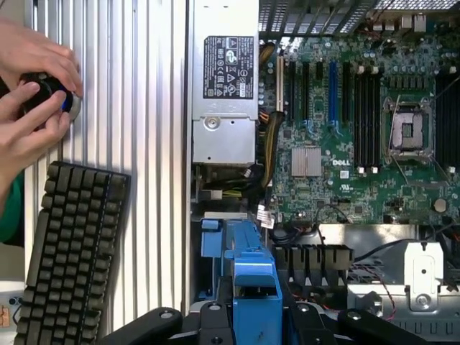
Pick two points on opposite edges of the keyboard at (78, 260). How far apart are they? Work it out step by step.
Actual size ~ 11.9 cm
Edges: (32, 251), (110, 267)
Apparent size = sqrt((110 - 32)**2 + (267 - 251)**2) = 80 px
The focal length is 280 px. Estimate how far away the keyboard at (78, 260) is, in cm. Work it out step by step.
Distance = focal length * actual size / apparent size = 280 * 11.9 / 80 = 41.6 cm
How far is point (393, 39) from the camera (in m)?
0.416
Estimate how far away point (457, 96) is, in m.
0.415
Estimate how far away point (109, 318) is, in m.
0.451
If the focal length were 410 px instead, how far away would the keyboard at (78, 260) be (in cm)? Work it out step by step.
Distance = focal length * actual size / apparent size = 410 * 11.9 / 80 = 61.0 cm
